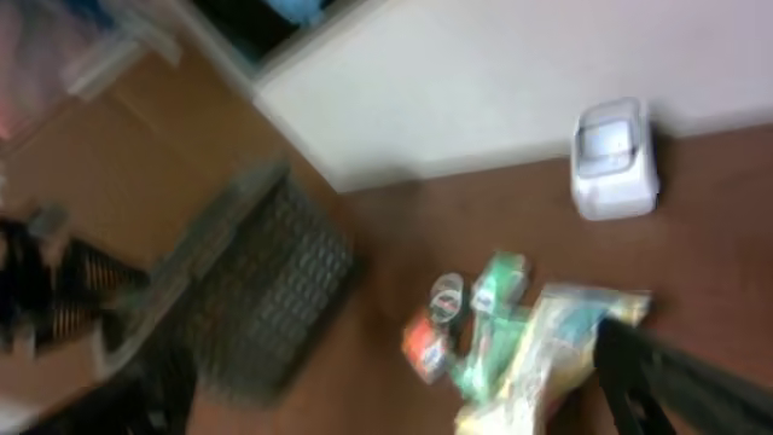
From this vantage point, how far off is the package at x=551, y=366? Tell me briefly.
Looks like 348 millimetres.
To center the gripper on the package at x=551, y=366, go left or right? Tell me briefly.
Should be right.
In this camera frame, is the package at x=551, y=366 above or below where the gripper is pointing, i.e. should it move up or down? Tell me briefly.
Down, toward the package at x=551, y=366.
